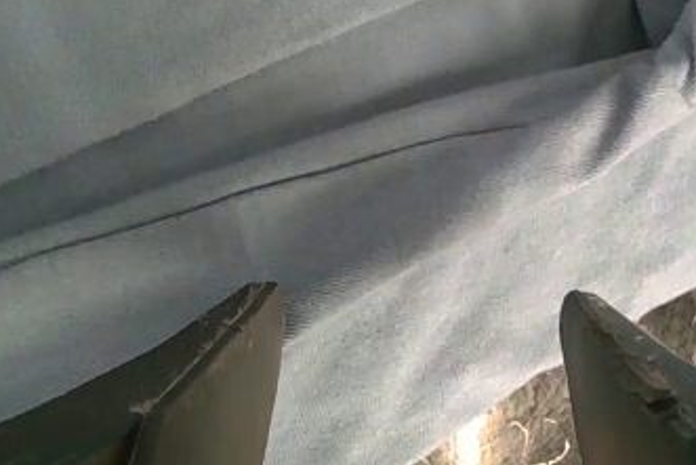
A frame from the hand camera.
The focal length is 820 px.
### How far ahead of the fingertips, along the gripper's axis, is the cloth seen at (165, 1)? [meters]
approx. 0.029 m

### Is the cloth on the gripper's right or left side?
left

